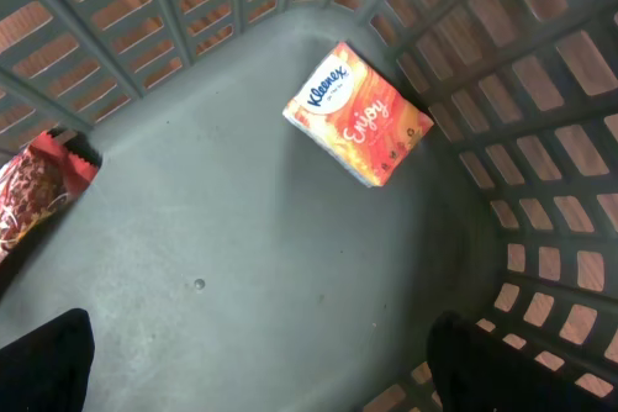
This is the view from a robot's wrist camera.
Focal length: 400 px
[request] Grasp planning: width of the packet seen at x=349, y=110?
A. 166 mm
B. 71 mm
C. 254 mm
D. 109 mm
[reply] B. 71 mm
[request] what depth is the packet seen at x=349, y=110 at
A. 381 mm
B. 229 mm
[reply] B. 229 mm
